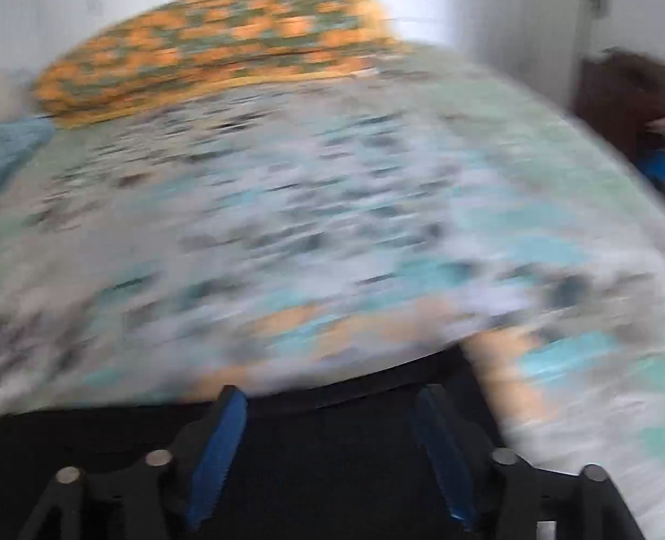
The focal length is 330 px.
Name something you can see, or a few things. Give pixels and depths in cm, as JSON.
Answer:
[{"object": "orange pillow", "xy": [216, 52], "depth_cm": 58.0}, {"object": "patterned bedsheet", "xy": [324, 231], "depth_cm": 27.5}]

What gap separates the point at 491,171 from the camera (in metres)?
0.322

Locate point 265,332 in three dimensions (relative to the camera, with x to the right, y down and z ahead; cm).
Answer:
(-4.4, 4.0, 21.3)

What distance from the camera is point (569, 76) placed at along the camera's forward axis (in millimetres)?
1635

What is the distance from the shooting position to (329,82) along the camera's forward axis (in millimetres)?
587

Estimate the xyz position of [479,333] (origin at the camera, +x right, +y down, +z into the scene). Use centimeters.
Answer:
(9.5, 3.9, 19.7)

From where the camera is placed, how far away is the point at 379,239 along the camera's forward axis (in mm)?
262

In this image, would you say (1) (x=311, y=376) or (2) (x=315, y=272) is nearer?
(1) (x=311, y=376)

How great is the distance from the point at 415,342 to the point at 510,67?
2.790m

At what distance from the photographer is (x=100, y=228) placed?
330 millimetres

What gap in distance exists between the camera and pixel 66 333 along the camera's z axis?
22.8cm

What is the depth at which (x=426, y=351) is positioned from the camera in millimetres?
193

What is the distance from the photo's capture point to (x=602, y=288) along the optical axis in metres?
0.207

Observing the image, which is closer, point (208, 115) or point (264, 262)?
point (264, 262)

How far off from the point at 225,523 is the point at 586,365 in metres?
0.242

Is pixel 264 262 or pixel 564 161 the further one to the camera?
pixel 564 161

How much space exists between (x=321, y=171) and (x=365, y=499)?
0.300 metres

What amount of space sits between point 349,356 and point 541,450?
0.131 meters
